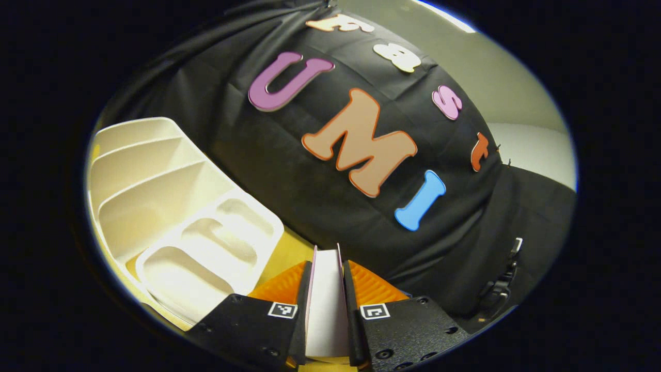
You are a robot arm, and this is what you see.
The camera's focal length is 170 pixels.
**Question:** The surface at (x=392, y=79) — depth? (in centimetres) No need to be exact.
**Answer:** I'd say 46 centimetres.

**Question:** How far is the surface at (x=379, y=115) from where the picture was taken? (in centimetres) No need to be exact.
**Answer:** Looks like 49 centimetres.

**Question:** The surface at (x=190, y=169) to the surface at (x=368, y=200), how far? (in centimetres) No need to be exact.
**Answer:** Somewhere around 56 centimetres.

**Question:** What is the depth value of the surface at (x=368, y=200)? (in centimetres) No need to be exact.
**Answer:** It's 61 centimetres away.

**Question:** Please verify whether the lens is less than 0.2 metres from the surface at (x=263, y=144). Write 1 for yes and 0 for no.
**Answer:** 0

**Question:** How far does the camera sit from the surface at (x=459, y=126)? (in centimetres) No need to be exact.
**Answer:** 54 centimetres or so.

